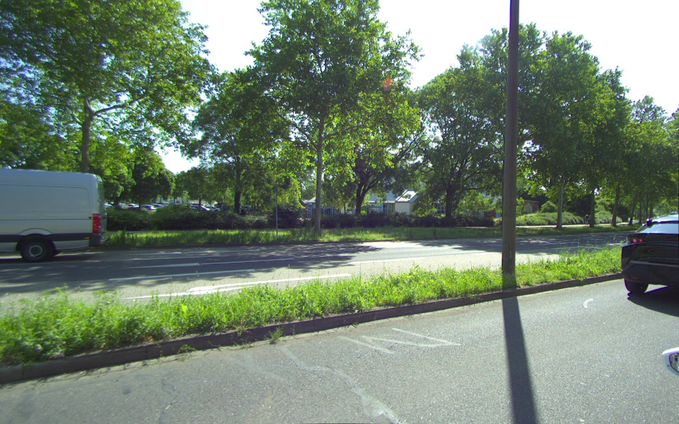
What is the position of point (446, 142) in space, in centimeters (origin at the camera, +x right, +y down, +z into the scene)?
(1018, -681, 3404)

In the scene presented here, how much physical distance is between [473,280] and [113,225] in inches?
419

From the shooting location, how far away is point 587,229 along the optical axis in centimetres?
3842

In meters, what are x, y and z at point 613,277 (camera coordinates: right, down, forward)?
(5.08, 1.14, 6.53)

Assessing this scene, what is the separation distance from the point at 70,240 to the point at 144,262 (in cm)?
224

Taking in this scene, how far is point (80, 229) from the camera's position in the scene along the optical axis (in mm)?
10527

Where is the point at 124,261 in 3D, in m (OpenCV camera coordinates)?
(-6.67, 1.40, 10.65)

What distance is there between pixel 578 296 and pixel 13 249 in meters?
14.2

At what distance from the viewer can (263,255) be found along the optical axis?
12.7m

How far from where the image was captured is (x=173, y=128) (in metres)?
15.6

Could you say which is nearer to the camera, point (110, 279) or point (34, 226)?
point (110, 279)

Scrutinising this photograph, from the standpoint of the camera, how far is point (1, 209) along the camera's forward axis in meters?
9.67

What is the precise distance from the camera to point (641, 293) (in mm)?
7284

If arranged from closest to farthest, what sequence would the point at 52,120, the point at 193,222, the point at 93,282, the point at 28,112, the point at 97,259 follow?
the point at 93,282, the point at 97,259, the point at 28,112, the point at 52,120, the point at 193,222

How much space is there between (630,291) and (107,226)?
1397cm

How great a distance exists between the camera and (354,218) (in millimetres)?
32395

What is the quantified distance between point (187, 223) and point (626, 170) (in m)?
46.3

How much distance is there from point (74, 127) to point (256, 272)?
1726 centimetres

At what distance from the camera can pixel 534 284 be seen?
24.5 ft

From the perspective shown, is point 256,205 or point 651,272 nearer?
point 651,272

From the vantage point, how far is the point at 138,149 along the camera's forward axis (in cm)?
1855

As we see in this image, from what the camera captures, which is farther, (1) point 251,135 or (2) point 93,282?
(1) point 251,135

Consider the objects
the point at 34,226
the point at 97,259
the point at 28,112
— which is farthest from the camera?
the point at 28,112
